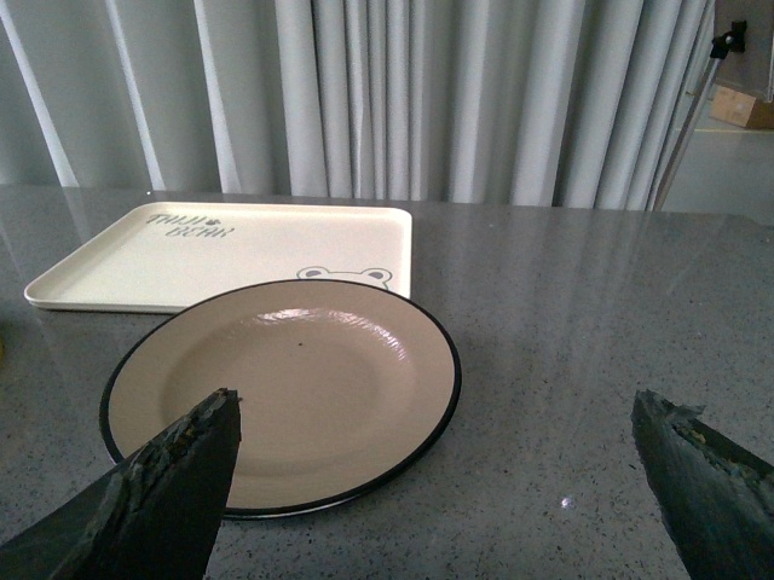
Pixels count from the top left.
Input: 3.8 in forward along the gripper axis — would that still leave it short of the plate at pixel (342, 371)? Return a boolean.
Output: True
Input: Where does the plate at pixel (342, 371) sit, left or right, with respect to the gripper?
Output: Left.
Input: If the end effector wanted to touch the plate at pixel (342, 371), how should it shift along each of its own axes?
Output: 1.6 in left / 5.8 in down / 7.6 in forward.
